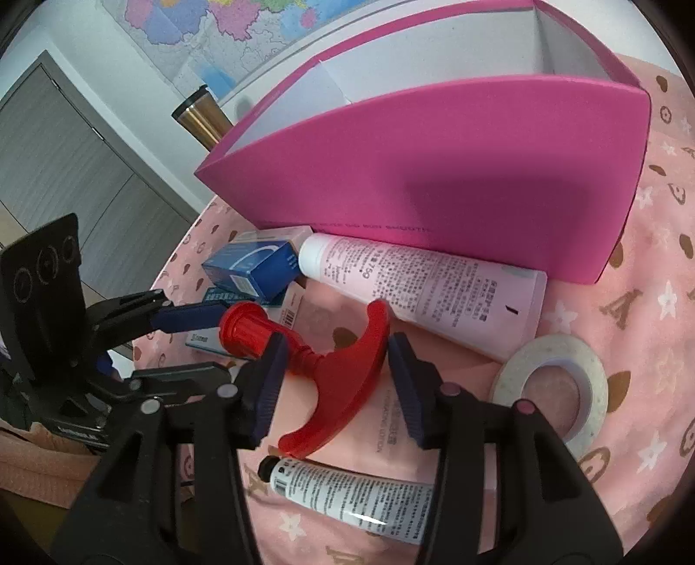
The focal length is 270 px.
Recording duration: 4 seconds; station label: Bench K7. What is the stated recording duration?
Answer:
4 seconds.
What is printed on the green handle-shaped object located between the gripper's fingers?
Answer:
The handle-shaped object between the gripper's fingers is red rather than green, and no printing is discernible on it.
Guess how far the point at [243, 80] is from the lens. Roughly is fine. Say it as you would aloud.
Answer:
forty-two centimetres
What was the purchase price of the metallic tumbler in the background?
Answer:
The price of the tumbler cannot be determined from the photo.
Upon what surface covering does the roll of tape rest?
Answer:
The roll of tape rests on a pink patterned cloth.
